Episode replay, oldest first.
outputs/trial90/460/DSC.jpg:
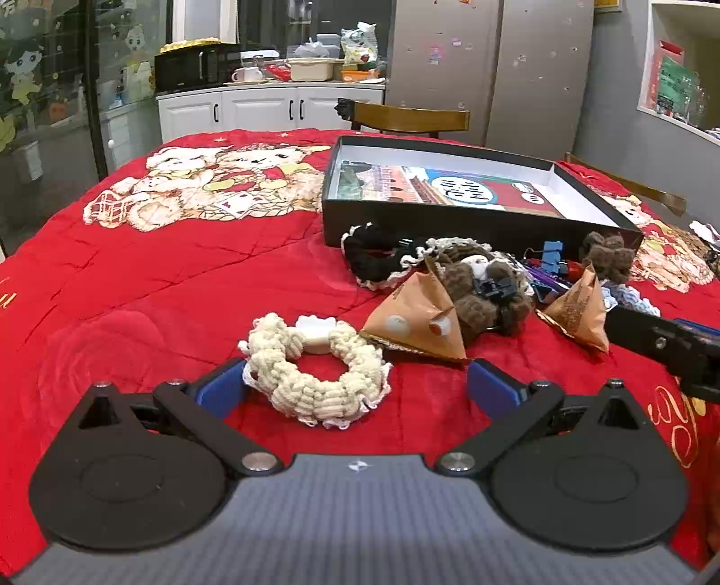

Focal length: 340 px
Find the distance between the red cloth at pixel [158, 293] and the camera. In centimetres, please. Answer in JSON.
{"estimate_cm": 20.2}
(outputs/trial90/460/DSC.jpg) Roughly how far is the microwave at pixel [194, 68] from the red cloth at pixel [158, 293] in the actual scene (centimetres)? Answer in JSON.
{"estimate_cm": 189.2}
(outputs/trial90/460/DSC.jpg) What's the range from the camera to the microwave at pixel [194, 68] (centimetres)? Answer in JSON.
{"estimate_cm": 142.8}
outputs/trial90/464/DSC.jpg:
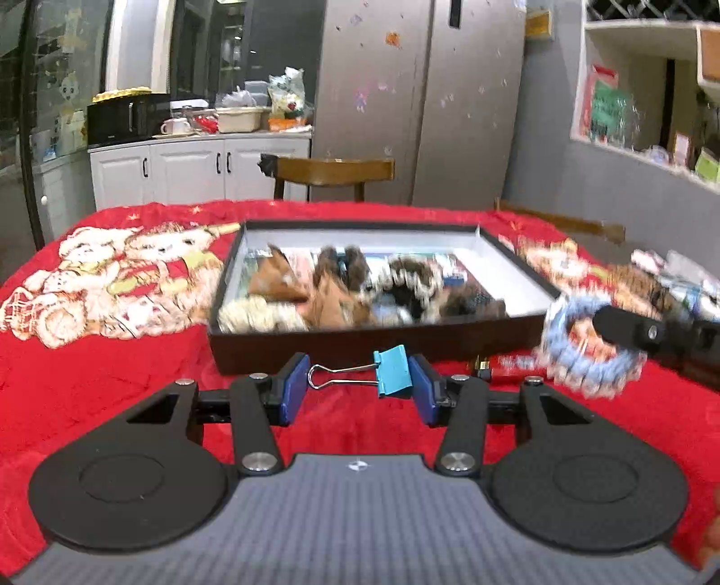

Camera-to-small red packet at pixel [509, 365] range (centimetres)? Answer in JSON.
{"estimate_cm": 24.5}
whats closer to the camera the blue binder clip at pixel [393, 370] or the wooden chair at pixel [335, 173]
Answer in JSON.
{"estimate": "blue binder clip"}
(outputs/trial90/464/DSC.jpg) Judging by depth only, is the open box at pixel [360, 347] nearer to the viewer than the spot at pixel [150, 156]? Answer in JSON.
{"estimate": true}
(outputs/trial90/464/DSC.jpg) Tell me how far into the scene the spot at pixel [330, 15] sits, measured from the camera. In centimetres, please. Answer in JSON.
{"estimate_cm": 101.5}
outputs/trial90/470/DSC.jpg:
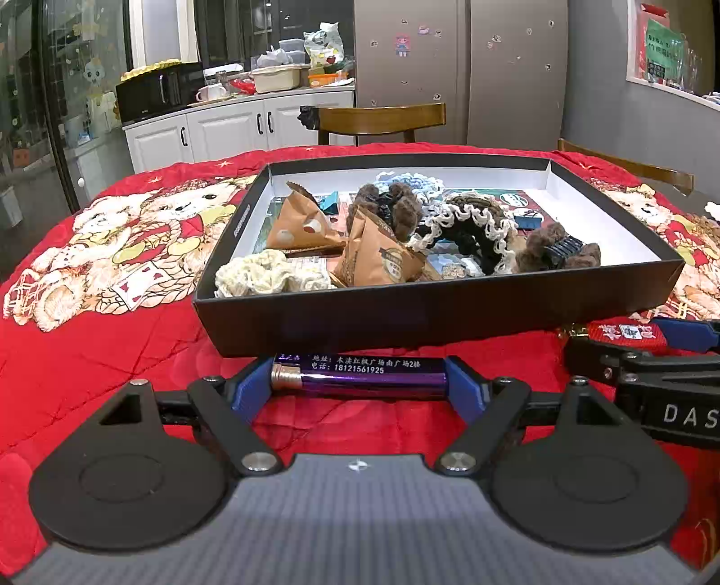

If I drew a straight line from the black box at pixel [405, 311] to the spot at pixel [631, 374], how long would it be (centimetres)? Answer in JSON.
{"estimate_cm": 10.2}
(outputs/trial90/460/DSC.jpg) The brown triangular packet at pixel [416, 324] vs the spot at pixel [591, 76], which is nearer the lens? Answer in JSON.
{"estimate": "brown triangular packet at pixel [416, 324]"}
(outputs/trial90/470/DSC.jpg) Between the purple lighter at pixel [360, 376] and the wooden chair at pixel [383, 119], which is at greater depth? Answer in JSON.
{"estimate": "wooden chair"}
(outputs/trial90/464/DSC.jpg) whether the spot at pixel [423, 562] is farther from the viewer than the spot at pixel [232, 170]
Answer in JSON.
{"estimate": false}
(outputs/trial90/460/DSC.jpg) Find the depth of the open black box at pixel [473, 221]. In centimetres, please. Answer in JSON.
{"estimate_cm": 24.2}
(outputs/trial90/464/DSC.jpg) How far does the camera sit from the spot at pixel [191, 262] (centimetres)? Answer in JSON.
{"estimate_cm": 36.2}
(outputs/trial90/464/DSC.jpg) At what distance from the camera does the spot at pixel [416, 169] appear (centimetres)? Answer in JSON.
{"estimate_cm": 138.8}
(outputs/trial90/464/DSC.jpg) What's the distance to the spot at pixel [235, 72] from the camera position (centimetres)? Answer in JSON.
{"estimate_cm": 172.2}
